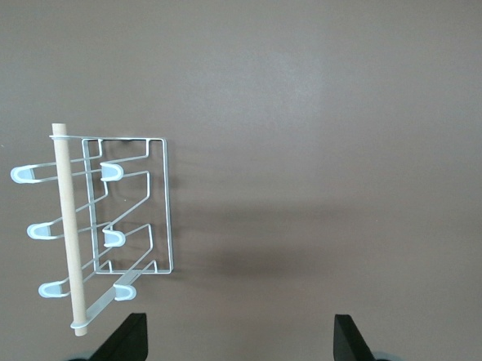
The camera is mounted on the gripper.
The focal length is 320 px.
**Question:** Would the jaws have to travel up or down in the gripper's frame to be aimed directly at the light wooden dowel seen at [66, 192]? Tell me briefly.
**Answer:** Go up.

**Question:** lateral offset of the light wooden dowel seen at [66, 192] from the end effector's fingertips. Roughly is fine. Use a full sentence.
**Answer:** The horizontal offset in the image from the tool tip to the light wooden dowel seen at [66, 192] is 20 cm left.

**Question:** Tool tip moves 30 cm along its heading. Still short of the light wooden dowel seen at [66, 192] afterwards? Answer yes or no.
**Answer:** No

